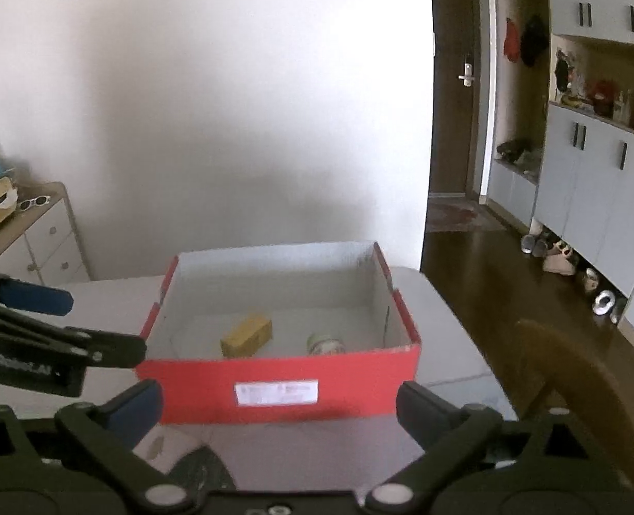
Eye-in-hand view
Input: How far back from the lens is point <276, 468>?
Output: The scene depth at point <276, 468> is 32.7 cm.
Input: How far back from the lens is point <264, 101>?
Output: The scene depth at point <264, 101> is 108.7 cm.
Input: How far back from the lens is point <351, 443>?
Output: The scene depth at point <351, 443> is 35.4 cm.
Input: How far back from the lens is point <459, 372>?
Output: The scene depth at point <459, 372> is 43.3 cm.
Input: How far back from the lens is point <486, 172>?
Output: The scene depth at point <486, 172> is 273.3 cm.
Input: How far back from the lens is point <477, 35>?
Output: The scene depth at point <477, 35> is 233.6 cm.
